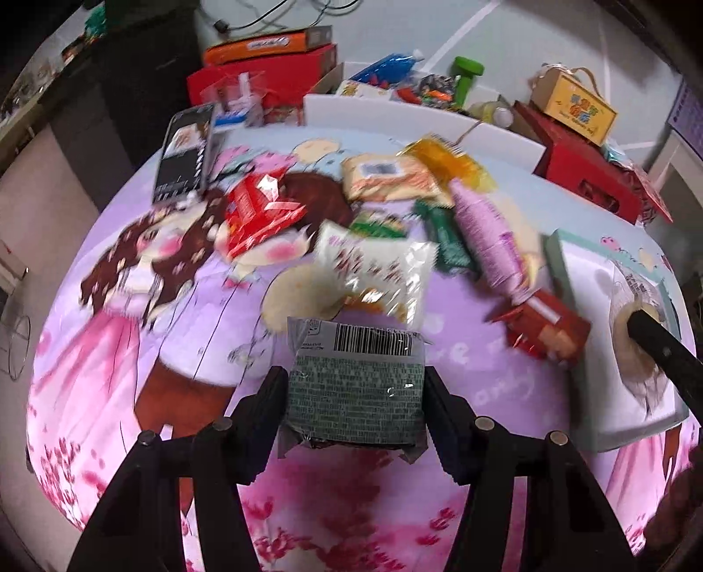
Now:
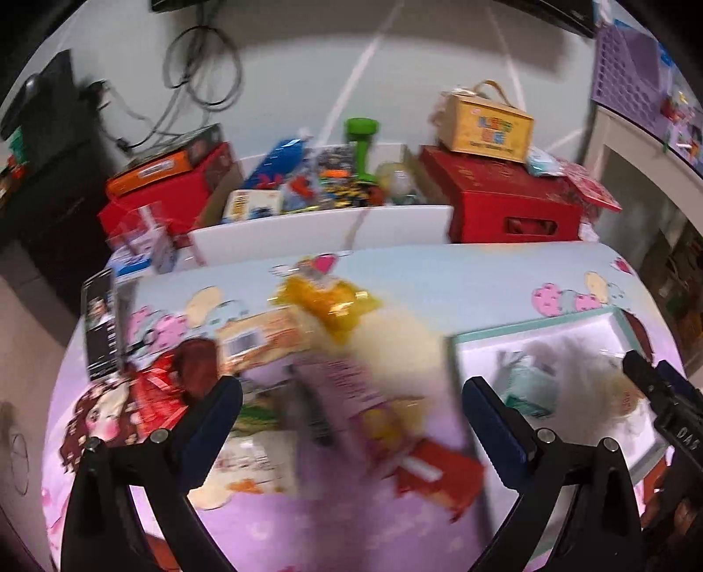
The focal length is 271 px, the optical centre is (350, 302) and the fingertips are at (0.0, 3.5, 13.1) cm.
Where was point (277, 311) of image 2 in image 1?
[409, 159]
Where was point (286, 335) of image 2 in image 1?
[421, 177]
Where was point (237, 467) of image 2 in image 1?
[362, 273]
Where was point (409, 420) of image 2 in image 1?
[532, 272]
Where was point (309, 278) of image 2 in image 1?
[441, 143]
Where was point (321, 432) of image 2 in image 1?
[450, 257]
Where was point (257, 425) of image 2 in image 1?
[387, 239]
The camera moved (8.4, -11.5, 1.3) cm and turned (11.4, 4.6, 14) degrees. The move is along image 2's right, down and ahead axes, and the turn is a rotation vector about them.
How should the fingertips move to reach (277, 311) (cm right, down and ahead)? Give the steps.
Match in image 1: (409, 159)
Lens distortion: too large to triangulate
Depth ≈ 26.4 cm
Right of the camera = (x − centre x) × depth ÷ focal length = (277 − 350) × 26.4 ÷ 271 = -7.1 cm
Down from the camera = (y − centre y) × depth ÷ focal length = (311 − 302) × 26.4 ÷ 271 = 0.9 cm
Offset = (right, down, depth) − fingertips = (-7.1, 0.9, 26.4) − (0.0, 3.5, 13.1) = (-7.1, -2.6, 13.3) cm
Between the fingers? no
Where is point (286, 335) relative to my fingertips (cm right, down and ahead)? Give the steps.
Match in image 1: (421, 177)
Lens distortion: too large to triangulate
Depth ≈ 25.2 cm
Right of the camera ≈ -6.1 cm
Down from the camera ≈ 3.1 cm
Offset = (right, down, depth) − fingertips = (-6.1, 3.1, 25.2) − (0.0, 3.5, 13.1) = (-6.1, -0.4, 12.1) cm
Between the fingers? no
